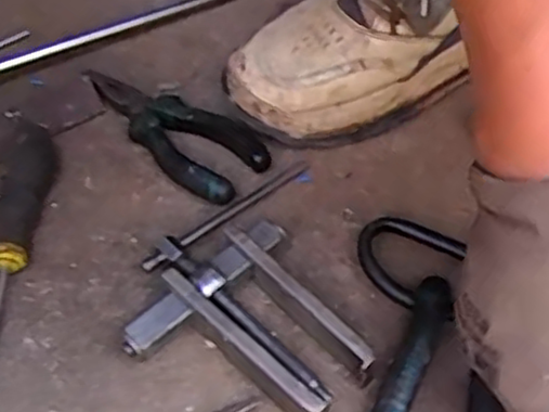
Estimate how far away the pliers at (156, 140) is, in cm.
47.8
